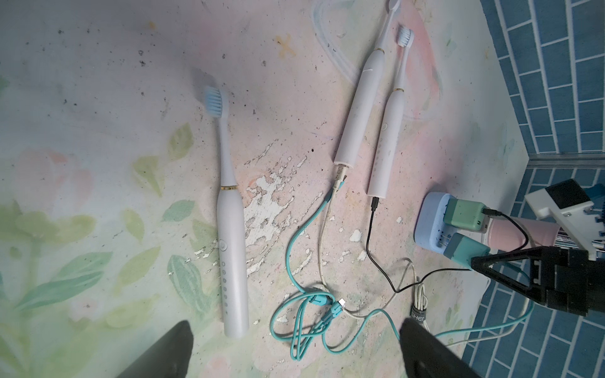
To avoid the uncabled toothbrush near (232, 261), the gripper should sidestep right.
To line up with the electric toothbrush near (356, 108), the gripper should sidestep right.
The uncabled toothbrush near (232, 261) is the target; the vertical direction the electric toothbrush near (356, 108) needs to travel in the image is down.
